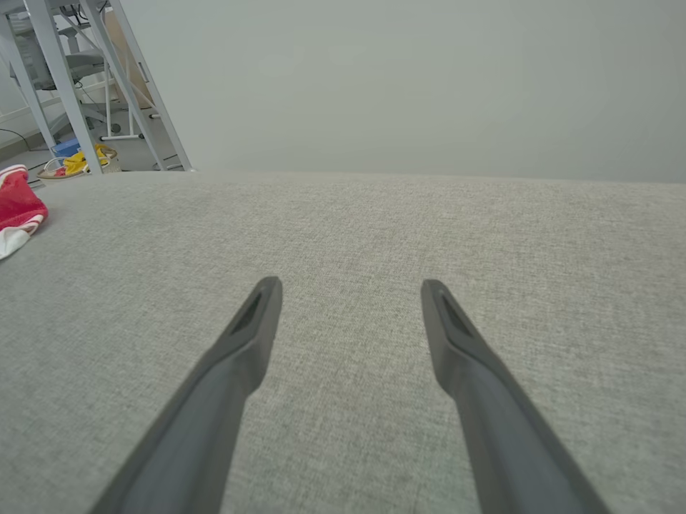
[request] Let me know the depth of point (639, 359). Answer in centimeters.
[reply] Roughly 12.5 centimeters.
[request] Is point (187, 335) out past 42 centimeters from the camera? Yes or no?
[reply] No.
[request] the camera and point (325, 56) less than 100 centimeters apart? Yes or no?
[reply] Yes.
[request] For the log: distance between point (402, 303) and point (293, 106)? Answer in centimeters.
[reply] I'd say 48.6 centimeters.
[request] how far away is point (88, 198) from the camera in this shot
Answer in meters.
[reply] It's 0.367 meters away.
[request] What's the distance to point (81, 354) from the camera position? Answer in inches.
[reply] I'd say 6.8 inches.
